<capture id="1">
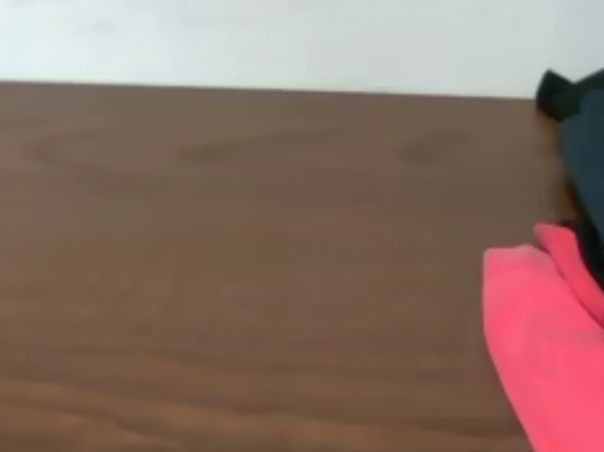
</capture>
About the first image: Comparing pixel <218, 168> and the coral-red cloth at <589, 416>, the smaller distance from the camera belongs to the coral-red cloth at <589, 416>.
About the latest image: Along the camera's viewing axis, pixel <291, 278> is 43 centimetres out.
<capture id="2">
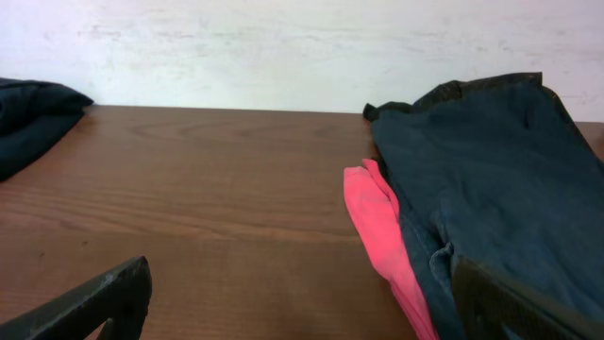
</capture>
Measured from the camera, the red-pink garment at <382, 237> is 32 centimetres away.
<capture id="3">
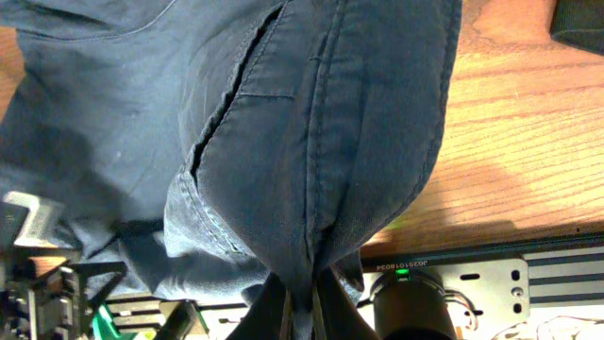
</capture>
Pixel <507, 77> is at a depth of 23 centimetres.
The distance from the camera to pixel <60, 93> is 31 centimetres.
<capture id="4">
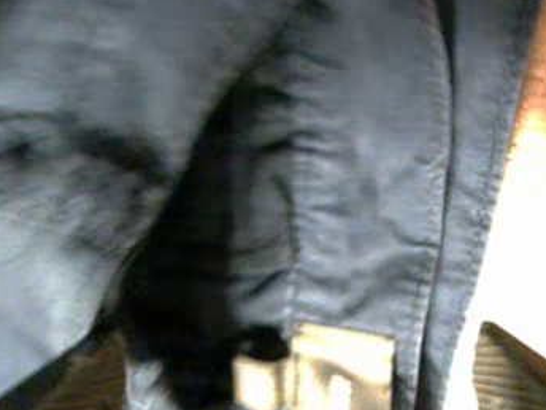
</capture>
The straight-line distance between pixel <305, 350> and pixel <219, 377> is 4 centimetres.
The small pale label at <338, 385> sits 16 centimetres from the camera.
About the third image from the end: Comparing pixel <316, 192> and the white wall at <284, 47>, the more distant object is the white wall at <284, 47>.
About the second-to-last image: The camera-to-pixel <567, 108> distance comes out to 23 centimetres.
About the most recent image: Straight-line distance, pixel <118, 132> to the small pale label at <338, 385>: 11 centimetres.
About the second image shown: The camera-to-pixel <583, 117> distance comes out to 58 centimetres.
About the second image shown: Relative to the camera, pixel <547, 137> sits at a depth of 46 centimetres.
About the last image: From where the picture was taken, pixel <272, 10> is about 14 centimetres away.
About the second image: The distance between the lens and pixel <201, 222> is 35 centimetres.
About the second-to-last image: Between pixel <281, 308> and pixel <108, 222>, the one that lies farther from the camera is pixel <108, 222>.
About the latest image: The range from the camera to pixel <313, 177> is 15 centimetres.
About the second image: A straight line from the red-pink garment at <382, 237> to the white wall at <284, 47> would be 39 centimetres long.
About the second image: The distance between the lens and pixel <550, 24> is 50 centimetres.
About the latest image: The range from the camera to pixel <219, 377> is 18 centimetres.
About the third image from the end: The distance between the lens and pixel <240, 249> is 32 centimetres.
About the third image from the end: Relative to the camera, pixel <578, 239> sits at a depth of 31 centimetres.
